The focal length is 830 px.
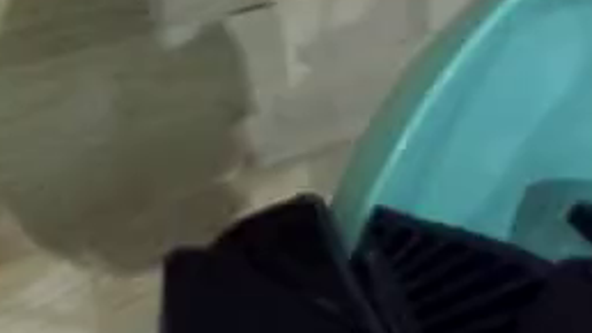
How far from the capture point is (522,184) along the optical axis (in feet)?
0.860

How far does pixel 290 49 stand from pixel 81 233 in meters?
0.164

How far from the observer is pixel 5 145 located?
14.79 inches

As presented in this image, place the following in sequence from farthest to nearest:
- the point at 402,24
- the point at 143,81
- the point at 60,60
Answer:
the point at 402,24, the point at 143,81, the point at 60,60

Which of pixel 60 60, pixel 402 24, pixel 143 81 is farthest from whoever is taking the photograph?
pixel 402 24

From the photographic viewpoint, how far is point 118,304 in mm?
433

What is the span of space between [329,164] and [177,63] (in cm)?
13.1

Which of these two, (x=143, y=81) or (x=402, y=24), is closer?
(x=143, y=81)

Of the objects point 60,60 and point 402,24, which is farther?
point 402,24

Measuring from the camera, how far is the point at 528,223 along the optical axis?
0.268 m

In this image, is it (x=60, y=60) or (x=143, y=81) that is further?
(x=143, y=81)

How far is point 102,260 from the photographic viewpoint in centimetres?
42.2

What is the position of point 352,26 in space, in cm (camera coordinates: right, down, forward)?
(3.3, -8.5, 52.0)

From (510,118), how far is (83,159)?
22.7 centimetres

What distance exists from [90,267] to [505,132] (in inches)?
9.56

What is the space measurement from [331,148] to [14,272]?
0.215m

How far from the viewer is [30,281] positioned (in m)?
0.396

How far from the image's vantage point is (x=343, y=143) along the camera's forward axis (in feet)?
1.737

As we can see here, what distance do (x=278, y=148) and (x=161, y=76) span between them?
0.094 meters

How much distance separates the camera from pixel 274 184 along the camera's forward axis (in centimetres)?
49.6

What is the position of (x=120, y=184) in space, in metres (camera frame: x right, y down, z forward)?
(-0.090, 0.010, 0.423)

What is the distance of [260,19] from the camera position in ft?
1.542

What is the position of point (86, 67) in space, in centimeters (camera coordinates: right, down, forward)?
(-10.2, -4.9, 39.9)
